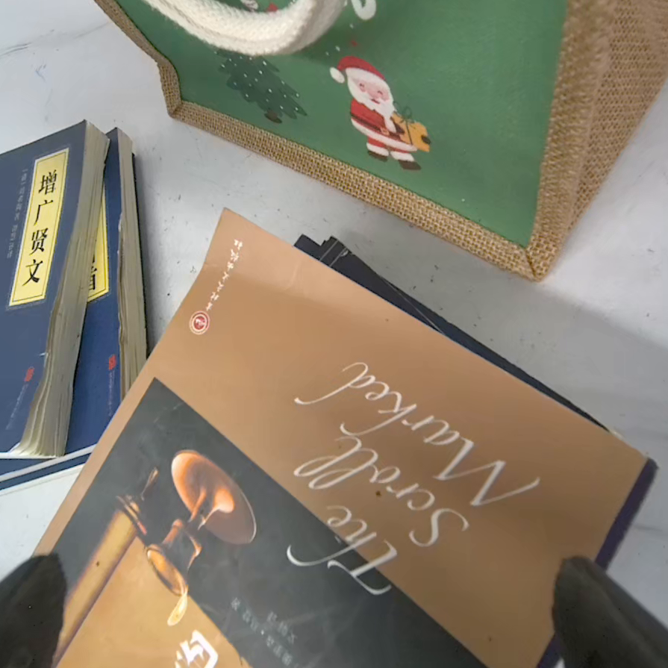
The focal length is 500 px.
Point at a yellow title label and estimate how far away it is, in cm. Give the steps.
Location: (51, 169)
Edges: (27, 303), (53, 153)
Size in pixels = sqrt((53 - 27)^2 + (303 - 153)^2) = 152 px
Actual size: about 9.0 cm
Distance = focal length * actual size / size in pixels = 500 * 9.0 / 152 = 29.6 cm
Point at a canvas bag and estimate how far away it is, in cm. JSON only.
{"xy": [419, 22], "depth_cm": 15.8}
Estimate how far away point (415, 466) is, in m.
0.14
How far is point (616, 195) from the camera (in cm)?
22.2
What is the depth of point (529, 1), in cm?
12.7
